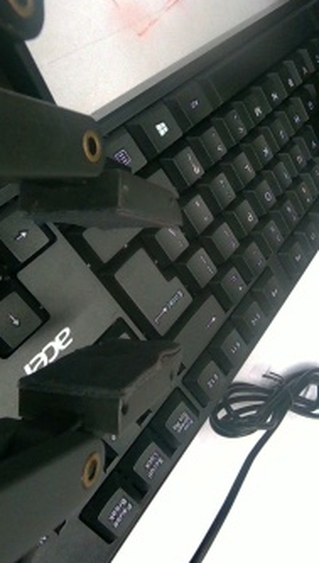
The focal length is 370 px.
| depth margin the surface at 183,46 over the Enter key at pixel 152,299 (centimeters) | 3.0 |
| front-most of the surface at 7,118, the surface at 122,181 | surface at 7,118 |
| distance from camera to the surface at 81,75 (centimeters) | 14.6 |
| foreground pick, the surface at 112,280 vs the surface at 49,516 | surface at 49,516 |
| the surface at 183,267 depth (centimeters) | 15.4 |
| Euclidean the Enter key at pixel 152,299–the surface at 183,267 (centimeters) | 2.0 |
